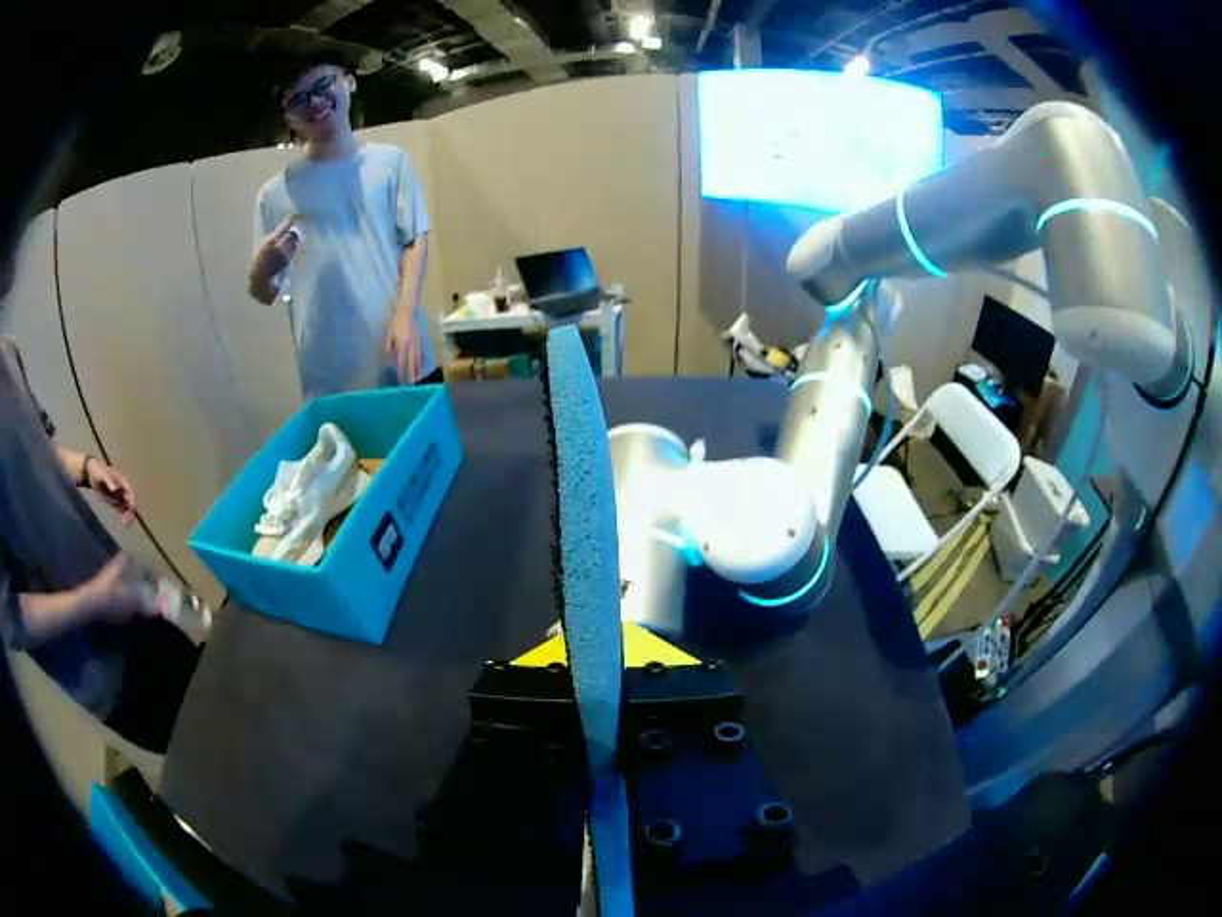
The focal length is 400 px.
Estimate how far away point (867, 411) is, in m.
0.375
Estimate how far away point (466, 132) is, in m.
1.643
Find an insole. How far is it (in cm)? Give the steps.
Location: (577, 480)
Edges: (564, 623), (621, 619)
Span in the image = √((621 - 564)² + (623 - 619)²) = 57 px
Real span ≈ 1.1 cm
Distance from the camera = focal length × real span / span in the image = 400 × 1.1 / 57 = 7.7 cm
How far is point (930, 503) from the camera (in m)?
1.595
